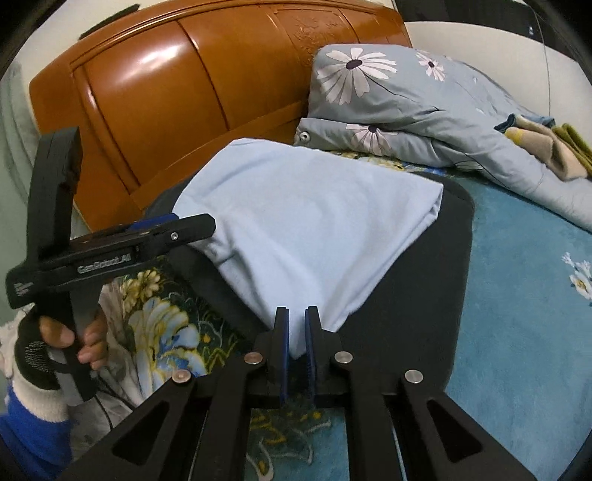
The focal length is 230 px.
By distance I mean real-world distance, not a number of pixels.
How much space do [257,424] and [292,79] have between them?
29.35 inches

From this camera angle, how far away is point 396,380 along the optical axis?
6.5cm

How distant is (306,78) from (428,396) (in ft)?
2.441

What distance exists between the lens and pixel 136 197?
458mm

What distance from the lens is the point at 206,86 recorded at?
17.17 inches

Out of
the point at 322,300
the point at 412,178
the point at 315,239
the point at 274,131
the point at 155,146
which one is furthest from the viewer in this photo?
the point at 274,131

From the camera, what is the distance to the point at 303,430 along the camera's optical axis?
0.503 feet

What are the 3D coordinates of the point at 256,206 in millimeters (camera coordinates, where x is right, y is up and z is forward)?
(-31, 27, 180)

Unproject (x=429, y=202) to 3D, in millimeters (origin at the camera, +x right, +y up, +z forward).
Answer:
(104, 31, 157)

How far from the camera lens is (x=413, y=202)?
158mm

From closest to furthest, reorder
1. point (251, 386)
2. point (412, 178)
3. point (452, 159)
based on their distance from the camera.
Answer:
point (251, 386) < point (412, 178) < point (452, 159)

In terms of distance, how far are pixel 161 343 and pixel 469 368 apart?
345mm

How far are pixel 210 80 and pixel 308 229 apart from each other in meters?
0.521

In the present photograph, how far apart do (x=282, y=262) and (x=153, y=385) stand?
0.785 ft

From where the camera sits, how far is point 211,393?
61mm

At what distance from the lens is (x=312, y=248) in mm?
150

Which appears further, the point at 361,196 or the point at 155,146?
the point at 155,146

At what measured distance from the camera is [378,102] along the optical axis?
420 millimetres

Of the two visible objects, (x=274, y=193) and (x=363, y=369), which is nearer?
(x=363, y=369)

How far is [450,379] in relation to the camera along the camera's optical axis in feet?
0.421

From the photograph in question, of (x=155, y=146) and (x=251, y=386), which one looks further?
(x=155, y=146)

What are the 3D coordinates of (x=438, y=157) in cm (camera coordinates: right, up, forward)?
(28.3, 17.0, 37.3)

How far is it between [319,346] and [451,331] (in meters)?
0.104
